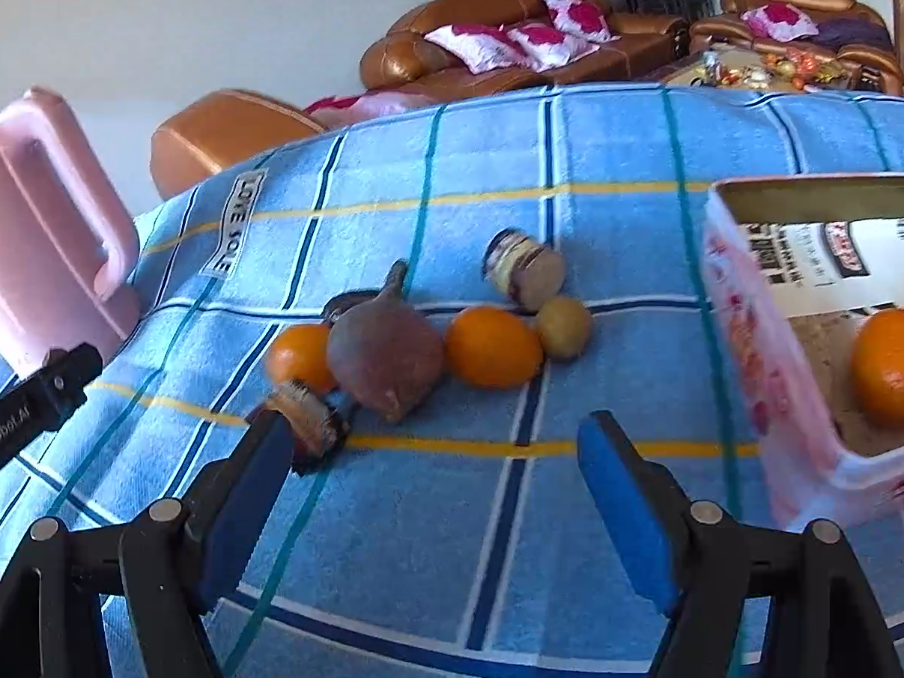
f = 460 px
Hey, how wide's the orange located at (491, 347), in mm?
I'd put it at 39 millimetres.

For this image, determine the depth of the brown beet-like root located at (383, 350). Give it in mm.
I'd estimate 169 millimetres.

Estimate how far from the lens the orange located at (491, 347) is. Give it in mm.
It's about 176 millimetres away.

Give the depth of the small yellow-green fruit located at (562, 323) relative to the camera. Give it in mm.
Looks like 181 millimetres.

